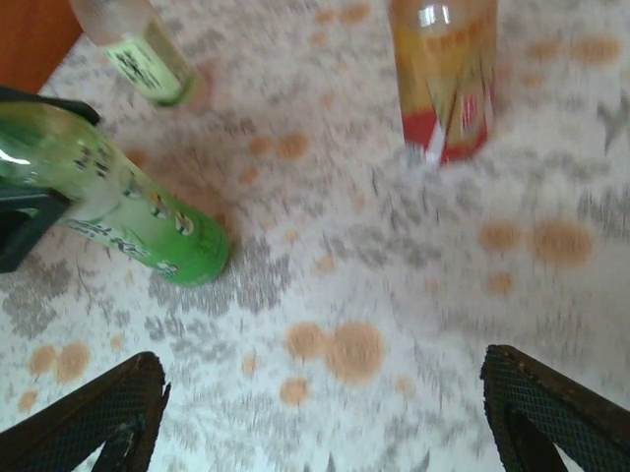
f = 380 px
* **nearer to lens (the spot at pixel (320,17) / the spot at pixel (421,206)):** the spot at pixel (421,206)
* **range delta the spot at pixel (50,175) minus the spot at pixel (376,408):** -61 mm
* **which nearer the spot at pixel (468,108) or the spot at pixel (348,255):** the spot at pixel (468,108)
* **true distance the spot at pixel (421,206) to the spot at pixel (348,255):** 74 mm
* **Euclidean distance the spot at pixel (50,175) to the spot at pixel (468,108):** 270 mm
